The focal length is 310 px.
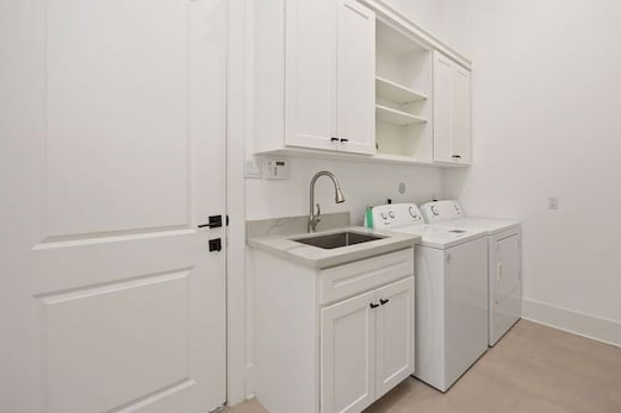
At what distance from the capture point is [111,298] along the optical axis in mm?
1413

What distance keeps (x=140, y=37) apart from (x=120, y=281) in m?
1.09

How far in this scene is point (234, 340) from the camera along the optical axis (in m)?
1.75

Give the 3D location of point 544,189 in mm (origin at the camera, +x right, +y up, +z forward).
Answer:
(1987, 143, 2416)

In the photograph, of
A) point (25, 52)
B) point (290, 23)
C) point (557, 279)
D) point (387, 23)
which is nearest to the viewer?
point (25, 52)

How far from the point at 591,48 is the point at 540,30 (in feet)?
1.42

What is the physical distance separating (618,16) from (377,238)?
2.45 meters

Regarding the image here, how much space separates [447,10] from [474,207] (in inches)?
83.3

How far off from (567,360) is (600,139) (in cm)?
162

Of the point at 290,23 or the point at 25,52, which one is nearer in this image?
the point at 25,52

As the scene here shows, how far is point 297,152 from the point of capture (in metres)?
1.71

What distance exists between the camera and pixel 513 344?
2179 millimetres

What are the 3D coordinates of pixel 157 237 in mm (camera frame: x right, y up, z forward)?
(-705, -140, 1512)

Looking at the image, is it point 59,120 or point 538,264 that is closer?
point 59,120

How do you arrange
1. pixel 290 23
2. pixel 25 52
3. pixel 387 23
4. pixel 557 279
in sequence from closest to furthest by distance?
1. pixel 25 52
2. pixel 290 23
3. pixel 387 23
4. pixel 557 279

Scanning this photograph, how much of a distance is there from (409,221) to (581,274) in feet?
4.68

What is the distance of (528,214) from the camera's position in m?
2.51

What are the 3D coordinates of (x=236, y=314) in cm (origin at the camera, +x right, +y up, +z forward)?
(-39, -59, 175)

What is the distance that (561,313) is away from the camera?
2.37 m

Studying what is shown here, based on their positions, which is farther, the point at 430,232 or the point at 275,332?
the point at 430,232

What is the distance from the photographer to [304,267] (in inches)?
53.9

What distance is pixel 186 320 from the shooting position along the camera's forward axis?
1602 mm

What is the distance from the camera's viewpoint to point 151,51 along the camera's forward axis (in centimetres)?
145
